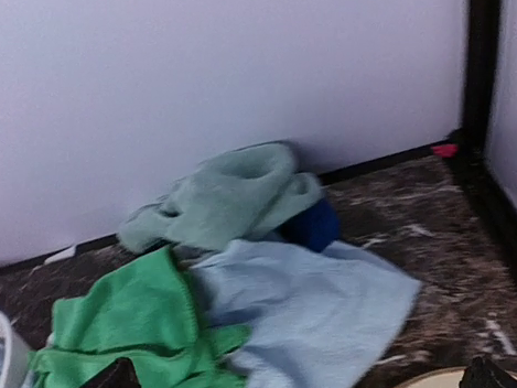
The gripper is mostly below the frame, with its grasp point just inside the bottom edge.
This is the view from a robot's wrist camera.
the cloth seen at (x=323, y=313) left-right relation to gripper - Right
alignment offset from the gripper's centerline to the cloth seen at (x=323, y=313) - Right: 2 centimetres, down: 13 centimetres
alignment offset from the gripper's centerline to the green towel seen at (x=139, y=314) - Left: 12 centimetres, down: 10 centimetres
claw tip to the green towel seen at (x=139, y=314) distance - 20 centimetres
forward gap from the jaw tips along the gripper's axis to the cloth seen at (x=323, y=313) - 17 centimetres
